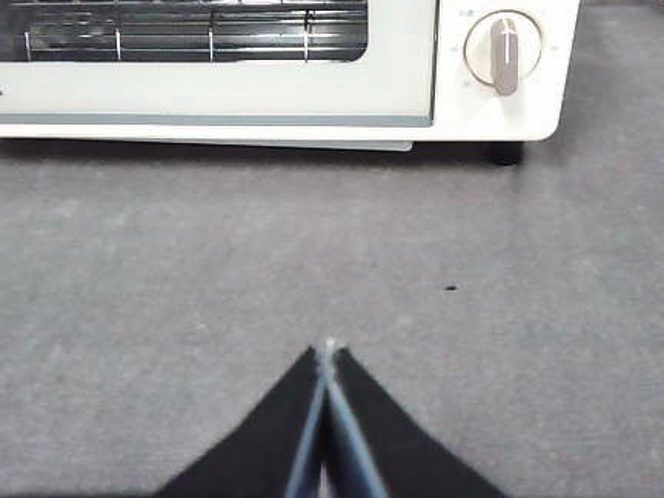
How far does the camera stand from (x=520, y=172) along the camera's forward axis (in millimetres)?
388

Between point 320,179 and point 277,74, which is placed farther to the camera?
point 320,179

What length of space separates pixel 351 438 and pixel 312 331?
20.0 centimetres

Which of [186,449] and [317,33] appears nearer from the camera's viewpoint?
[186,449]

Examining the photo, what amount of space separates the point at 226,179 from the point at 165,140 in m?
0.04

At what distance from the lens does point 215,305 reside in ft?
1.02

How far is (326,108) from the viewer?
1.196ft

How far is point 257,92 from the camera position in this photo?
363mm

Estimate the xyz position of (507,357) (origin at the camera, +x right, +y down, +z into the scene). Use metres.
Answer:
(0.071, 0.044, 0.281)

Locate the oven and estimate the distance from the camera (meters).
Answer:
(420,0), 0.325 meters

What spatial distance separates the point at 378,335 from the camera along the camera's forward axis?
0.960 feet

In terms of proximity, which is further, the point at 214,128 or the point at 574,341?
the point at 214,128

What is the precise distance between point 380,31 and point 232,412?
194 mm

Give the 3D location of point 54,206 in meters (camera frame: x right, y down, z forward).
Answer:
(-0.149, -0.023, 0.374)

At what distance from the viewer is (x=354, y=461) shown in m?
0.10

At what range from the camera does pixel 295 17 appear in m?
0.34

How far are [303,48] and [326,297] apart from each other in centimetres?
12.9

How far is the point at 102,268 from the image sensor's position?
1.090ft
